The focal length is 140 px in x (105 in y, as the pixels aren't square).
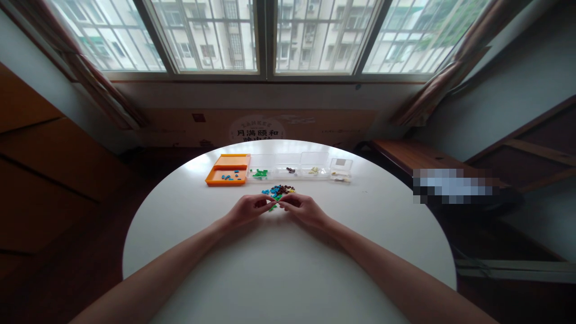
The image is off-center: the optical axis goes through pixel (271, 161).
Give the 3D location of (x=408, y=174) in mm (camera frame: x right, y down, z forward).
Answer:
(850, 104, 883)

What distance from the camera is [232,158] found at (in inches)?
22.23

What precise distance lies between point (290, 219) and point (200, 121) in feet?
4.34

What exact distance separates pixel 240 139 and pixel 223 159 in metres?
0.89

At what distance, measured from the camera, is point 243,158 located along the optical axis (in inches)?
22.16

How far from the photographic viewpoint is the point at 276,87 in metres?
1.10

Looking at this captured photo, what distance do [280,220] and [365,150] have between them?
4.276 feet

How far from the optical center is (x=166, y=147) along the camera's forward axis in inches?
57.31

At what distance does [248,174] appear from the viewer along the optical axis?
49.5 cm

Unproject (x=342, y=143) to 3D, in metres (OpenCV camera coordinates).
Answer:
(0.728, -0.258, 1.464)

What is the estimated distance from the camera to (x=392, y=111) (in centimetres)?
122.8

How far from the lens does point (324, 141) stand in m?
1.45

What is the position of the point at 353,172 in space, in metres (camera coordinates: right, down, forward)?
(0.278, 0.045, 0.482)

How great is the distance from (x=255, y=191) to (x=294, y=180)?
13.9cm

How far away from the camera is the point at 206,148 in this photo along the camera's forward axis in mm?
1559

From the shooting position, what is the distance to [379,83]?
3.505ft

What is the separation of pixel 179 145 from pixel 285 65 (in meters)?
1.42

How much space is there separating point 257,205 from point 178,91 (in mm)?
1289
